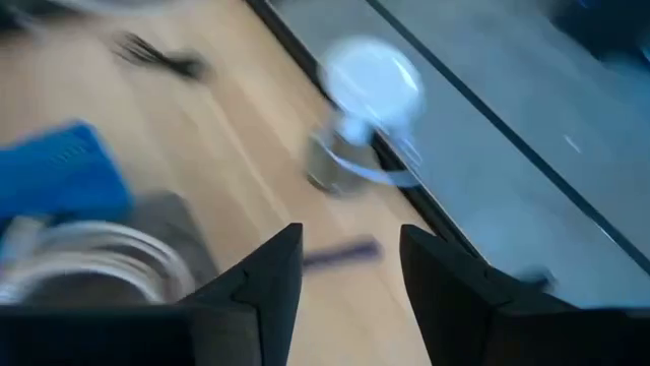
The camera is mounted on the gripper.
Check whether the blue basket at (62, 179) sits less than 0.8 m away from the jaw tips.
Yes.

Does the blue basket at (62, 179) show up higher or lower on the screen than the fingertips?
Higher.

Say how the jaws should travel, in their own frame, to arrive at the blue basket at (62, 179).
Left 0.312 m, down 0.075 m, forward 0.258 m.

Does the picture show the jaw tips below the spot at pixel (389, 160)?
Yes.

